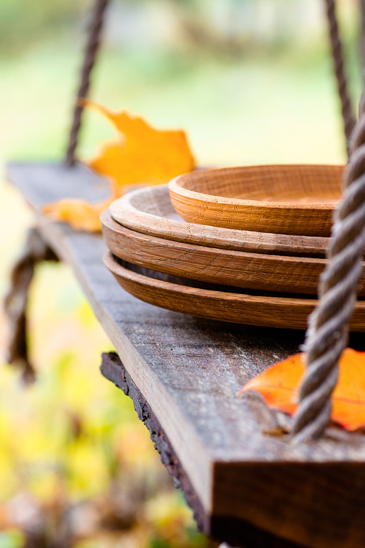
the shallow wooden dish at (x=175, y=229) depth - 0.678 metres.
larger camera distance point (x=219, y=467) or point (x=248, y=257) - Point (x=248, y=257).
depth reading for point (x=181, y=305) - 0.697 metres.
